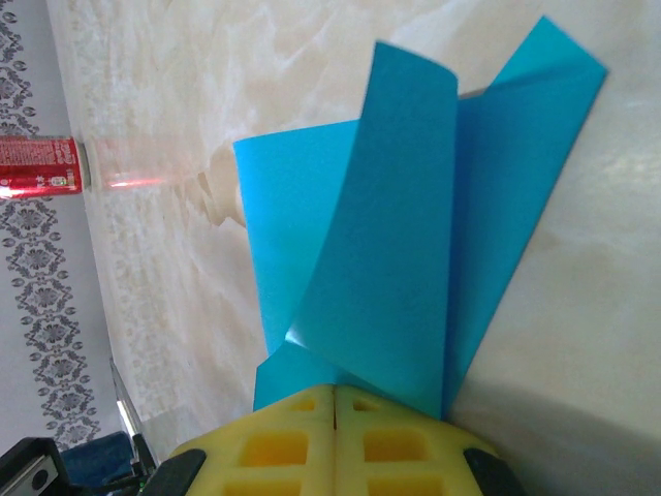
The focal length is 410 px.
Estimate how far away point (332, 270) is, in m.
0.083
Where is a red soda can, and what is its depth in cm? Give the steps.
Pixel: (39, 165)
Edge pixels: (43, 136), (43, 195)
Apparent size = 195 - 136 = 59 px
Actual size ≈ 6.3 cm
Distance = focal length · actual size / apparent size = 410 · 6.3 / 59 = 43.8 cm
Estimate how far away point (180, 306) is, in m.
0.223
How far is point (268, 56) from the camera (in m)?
0.102
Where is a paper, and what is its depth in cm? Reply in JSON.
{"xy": [388, 233], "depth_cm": 7.0}
